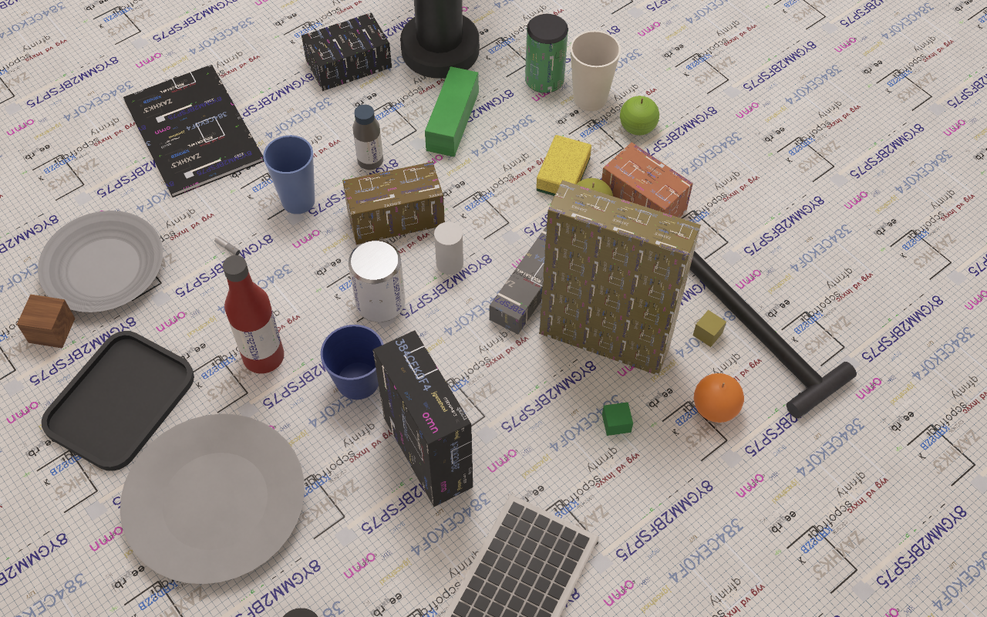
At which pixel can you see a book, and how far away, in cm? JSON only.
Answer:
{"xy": [193, 130], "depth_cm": 192.4}

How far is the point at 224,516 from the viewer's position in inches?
62.12

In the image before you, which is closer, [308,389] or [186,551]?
[186,551]

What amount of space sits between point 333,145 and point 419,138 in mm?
138

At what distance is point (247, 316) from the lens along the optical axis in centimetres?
157.5

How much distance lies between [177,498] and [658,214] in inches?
28.96

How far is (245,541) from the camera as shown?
1.558 meters

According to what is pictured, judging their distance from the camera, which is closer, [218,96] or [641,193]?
[641,193]

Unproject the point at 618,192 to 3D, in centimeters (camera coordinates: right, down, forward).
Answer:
(19.1, -17.8, 182.6)

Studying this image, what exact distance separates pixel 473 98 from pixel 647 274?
1.898 ft

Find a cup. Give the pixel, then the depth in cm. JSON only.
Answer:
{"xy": [295, 183], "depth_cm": 177.2}

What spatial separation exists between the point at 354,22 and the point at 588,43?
0.395 m

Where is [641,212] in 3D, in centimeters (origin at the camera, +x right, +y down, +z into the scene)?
(18.3, -11.9, 147.9)

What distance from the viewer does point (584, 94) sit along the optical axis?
1.927 meters

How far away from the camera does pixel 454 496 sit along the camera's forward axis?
1.596 m

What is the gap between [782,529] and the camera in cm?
157.5

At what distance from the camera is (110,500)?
159.4 centimetres

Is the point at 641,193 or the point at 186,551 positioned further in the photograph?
the point at 641,193

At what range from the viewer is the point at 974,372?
1703mm
